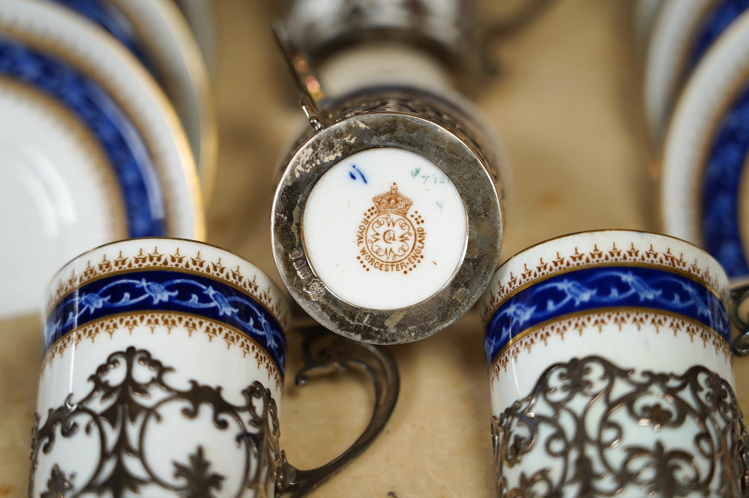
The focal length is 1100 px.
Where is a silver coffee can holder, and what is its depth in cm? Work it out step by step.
Location: (385, 209)
Edge pixels: (280, 25), (408, 341)
Span in the image = sqrt((408 - 280)**2 + (341 - 25)**2) = 341 px
True span ~ 7.0 cm
Distance = focal length * true span / span in the image = 1100 * 7.0 / 341 = 22.6 cm
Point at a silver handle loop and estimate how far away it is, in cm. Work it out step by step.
Location: (339, 362)
Edge pixels: (304, 495), (361, 342)
Span in the image = sqrt((361 - 304)**2 + (495 - 342)**2) = 163 px
True span ~ 3.7 cm
Distance = focal length * true span / span in the image = 1100 * 3.7 / 163 = 25.0 cm
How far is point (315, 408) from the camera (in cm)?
25.2
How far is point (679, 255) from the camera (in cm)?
21.9
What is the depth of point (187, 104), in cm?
30.1
